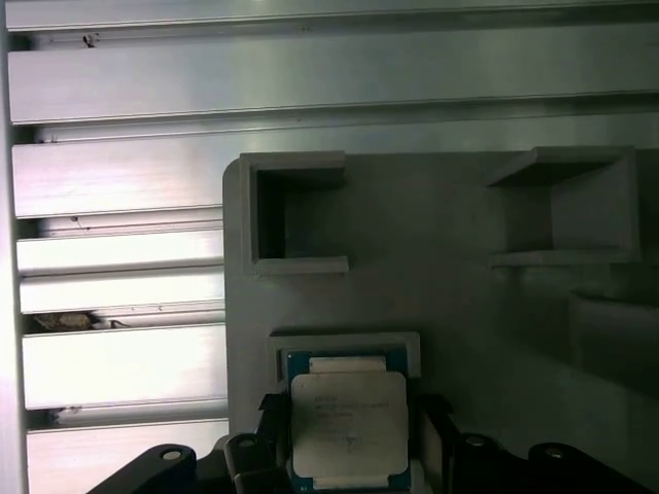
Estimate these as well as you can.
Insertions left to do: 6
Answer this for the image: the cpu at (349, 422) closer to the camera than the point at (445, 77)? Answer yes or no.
yes
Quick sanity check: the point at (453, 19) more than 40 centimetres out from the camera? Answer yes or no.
no
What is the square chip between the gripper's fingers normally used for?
It is a processor, normally used to run a computer's programs and calculations.
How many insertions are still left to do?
6 insertions
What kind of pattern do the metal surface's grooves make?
Parallel horizontal stripes
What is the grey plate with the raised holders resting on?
The grey plate is resting on a grooved metal surface.
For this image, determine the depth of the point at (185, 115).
approximately 17.1 centimetres
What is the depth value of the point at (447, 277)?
approximately 16.6 centimetres
